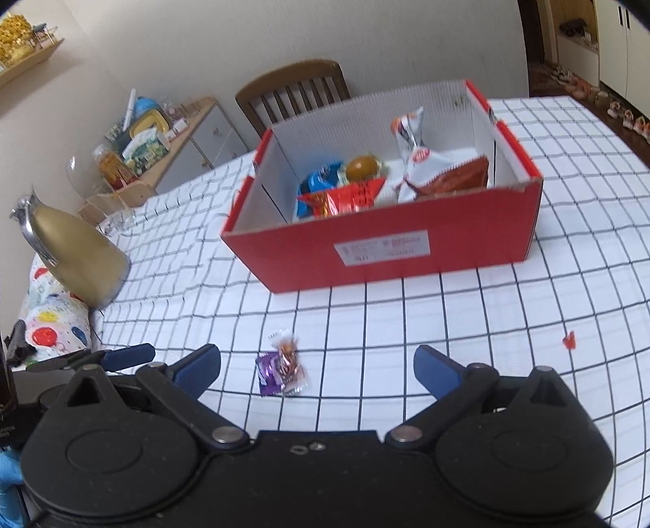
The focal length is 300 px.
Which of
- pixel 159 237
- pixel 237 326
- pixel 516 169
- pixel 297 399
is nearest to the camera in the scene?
pixel 516 169

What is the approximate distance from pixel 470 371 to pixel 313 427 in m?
0.194

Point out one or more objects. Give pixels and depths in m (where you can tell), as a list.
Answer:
- small red scrap (569, 340): 0.189 m
- small brown-and-clear candy (287, 351)
- purple candy packet (269, 374): 0.281 m
- red cardboard box (390, 252): 0.255 m
- gold thermos jug (69, 252): 0.413 m

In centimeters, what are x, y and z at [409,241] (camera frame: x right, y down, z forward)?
(7.4, -3.0, 23.8)

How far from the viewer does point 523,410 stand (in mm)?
57

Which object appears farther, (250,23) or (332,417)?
(250,23)

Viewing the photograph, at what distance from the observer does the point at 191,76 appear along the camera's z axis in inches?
36.59

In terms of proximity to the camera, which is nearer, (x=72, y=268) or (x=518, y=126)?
(x=518, y=126)

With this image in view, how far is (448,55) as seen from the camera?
821mm

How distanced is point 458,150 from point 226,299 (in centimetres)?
37.2

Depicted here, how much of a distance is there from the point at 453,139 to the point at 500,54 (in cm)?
93.7

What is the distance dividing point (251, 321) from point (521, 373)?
281 millimetres

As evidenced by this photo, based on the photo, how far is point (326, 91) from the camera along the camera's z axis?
94.2 centimetres

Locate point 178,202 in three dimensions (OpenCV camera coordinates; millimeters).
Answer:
(-304, -162, 594)

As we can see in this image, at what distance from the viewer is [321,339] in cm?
29.0

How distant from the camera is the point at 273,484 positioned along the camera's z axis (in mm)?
43

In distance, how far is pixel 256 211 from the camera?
320 mm

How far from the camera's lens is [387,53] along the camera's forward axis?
856 mm
